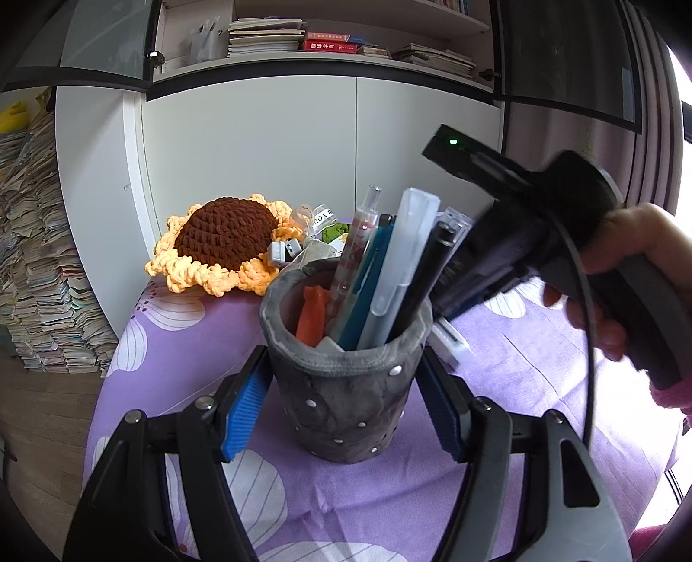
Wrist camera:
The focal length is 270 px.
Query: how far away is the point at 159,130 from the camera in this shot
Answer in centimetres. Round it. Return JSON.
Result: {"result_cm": 41}
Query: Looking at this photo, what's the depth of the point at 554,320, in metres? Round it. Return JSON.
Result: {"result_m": 0.24}
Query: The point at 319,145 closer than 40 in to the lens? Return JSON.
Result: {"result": true}
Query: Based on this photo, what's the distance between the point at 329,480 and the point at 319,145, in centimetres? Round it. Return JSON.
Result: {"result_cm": 63}
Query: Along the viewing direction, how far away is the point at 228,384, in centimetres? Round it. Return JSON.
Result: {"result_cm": 8}
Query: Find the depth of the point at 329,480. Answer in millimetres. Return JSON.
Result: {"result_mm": 119}
